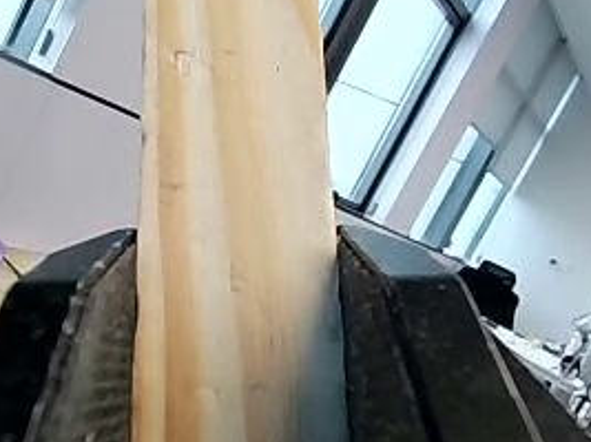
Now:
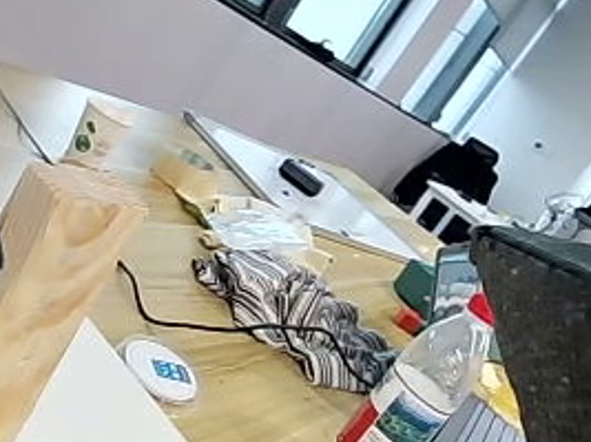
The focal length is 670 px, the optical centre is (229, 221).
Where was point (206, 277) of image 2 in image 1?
out of view
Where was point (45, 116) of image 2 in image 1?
hidden
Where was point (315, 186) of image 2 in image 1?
hidden
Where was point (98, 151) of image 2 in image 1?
hidden
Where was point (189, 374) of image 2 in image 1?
out of view
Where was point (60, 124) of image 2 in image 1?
hidden
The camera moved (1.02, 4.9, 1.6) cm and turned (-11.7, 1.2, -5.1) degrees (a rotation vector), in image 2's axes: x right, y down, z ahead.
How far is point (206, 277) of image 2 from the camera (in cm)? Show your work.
Same point in image 1: out of view, so can't triangulate
Depth by eye ≈ 84.8 cm
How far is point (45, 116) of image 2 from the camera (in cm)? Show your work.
Same point in image 1: hidden, so can't triangulate
Depth by eye ≈ 105.7 cm
